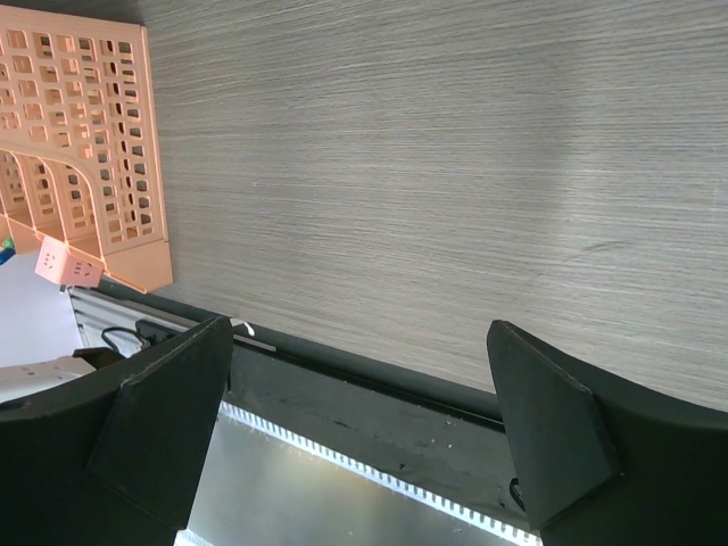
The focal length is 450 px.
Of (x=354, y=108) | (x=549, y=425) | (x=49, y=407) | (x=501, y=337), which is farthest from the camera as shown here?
(x=354, y=108)

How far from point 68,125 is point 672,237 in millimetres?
548

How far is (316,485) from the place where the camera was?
588 mm

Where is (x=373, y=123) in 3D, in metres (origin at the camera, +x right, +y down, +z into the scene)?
(0.007, -0.128, 0.383)

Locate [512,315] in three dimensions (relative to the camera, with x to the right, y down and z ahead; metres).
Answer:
(0.123, 0.036, 0.372)

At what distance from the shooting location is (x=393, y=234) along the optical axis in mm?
408

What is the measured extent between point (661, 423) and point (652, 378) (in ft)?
1.057

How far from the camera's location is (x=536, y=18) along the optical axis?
296 millimetres

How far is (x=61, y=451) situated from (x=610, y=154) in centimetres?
33.2

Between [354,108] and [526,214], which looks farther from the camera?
[354,108]

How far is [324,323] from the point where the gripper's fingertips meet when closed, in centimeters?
34.5

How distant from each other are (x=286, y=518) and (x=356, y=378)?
12.11 inches

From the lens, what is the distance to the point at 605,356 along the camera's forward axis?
13.51 inches

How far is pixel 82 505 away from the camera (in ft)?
0.234

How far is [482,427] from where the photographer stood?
422 millimetres

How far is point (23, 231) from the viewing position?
2.114 ft

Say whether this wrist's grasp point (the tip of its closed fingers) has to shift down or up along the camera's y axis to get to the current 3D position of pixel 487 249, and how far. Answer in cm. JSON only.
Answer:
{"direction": "up", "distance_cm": 3.7}

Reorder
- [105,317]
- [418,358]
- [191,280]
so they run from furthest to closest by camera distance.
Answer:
[105,317]
[191,280]
[418,358]

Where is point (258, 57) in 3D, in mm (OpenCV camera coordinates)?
(-102, -206, 424)

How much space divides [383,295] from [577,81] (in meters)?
0.240

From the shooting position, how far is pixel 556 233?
1.093ft

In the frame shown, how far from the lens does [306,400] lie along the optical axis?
544 mm

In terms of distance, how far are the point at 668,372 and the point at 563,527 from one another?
29.2 cm

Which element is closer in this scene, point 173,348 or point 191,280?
point 173,348

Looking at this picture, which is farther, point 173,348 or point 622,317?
point 622,317

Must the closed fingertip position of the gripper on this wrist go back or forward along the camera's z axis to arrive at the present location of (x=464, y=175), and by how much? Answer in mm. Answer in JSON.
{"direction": "forward", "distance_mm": 206}

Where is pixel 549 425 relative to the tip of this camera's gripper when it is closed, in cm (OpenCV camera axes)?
(4.5, 1.7, -4.9)
